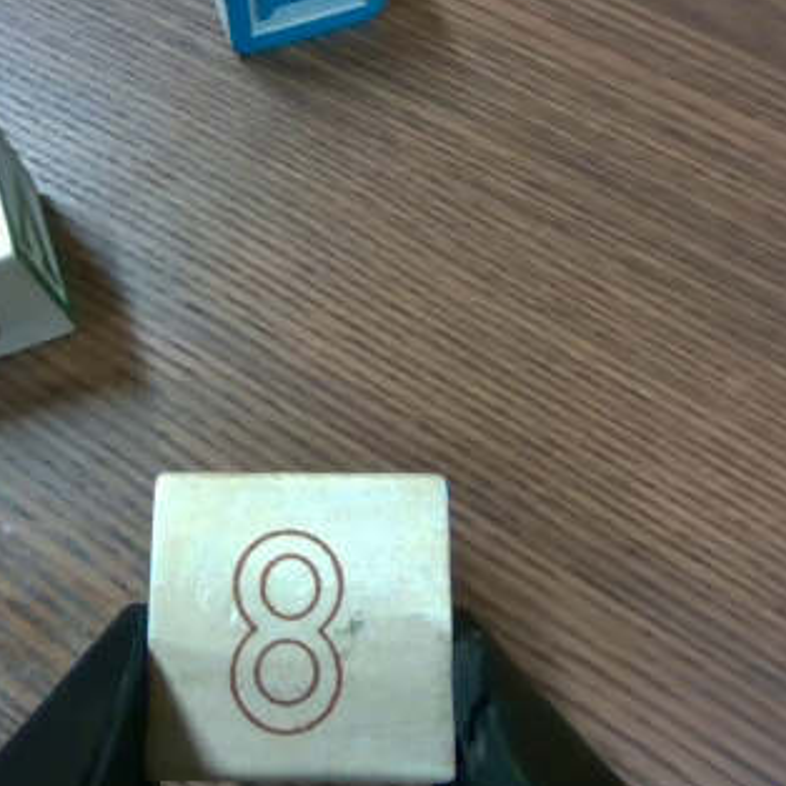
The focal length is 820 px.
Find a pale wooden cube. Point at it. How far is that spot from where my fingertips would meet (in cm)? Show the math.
Where the fingertips would meet: at (300, 647), depth ≈ 9.5 cm
Pale wooden cube: at (301, 559), depth ≈ 8.2 cm
Forward = object depth - fingertip depth = 8.2 - 9.5 = -1.3 cm
Right of the fingertips ≈ 0.0 cm
Down from the fingertips ≈ -1.4 cm
Distance = √(forward² + right² + down²) = √((-1.3)² + 0.0² + (-1.4)²) = 1.9 cm
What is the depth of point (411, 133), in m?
0.14
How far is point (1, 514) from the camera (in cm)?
12.6
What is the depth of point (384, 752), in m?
0.08
